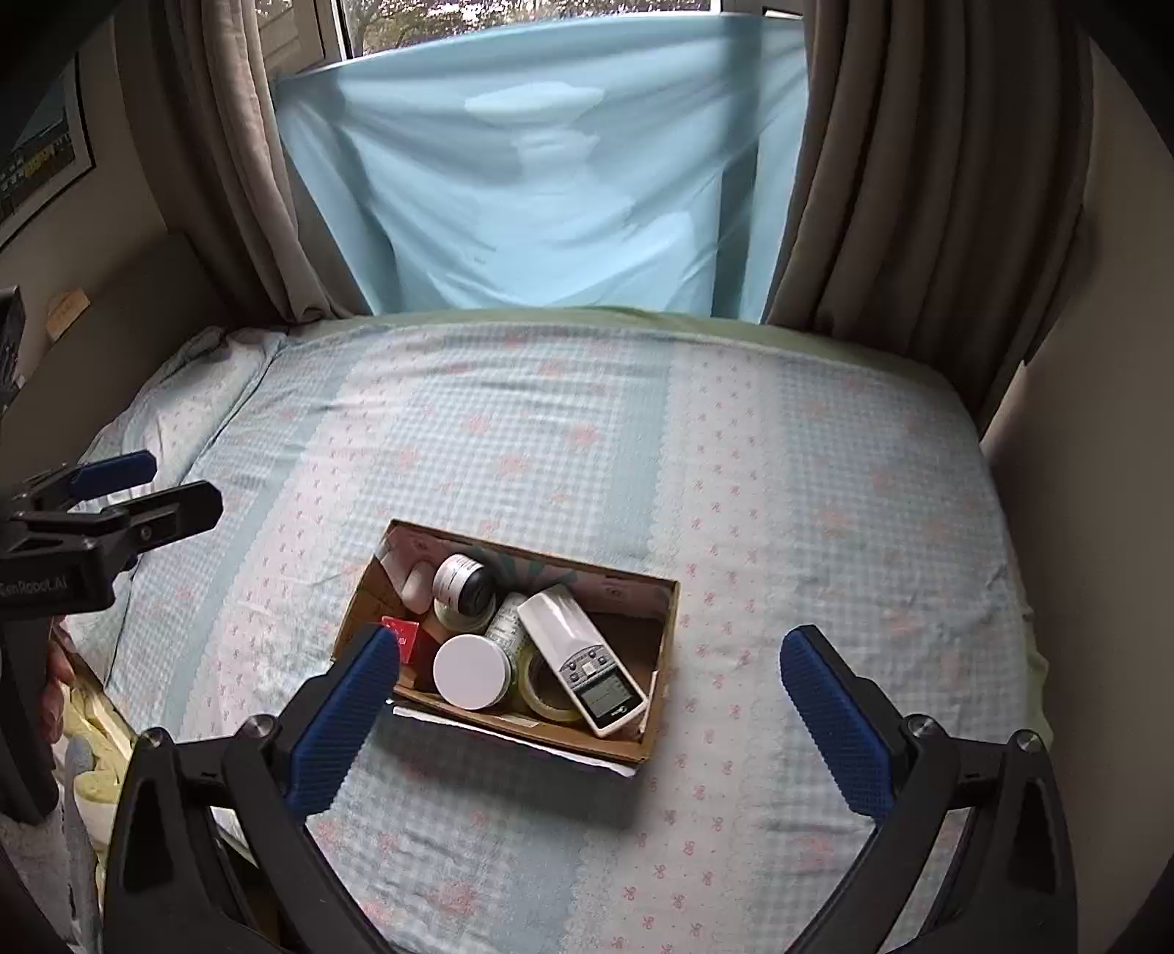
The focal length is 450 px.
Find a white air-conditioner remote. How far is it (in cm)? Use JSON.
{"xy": [564, 634], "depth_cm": 40.3}
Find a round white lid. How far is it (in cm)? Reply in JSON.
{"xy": [470, 671], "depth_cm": 38.1}
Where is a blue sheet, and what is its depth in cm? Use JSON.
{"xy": [609, 160], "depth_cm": 74.5}
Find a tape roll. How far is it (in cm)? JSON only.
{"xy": [556, 710], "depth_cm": 38.9}
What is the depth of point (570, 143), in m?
0.726
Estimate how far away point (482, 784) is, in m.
0.371
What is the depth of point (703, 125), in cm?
64.1
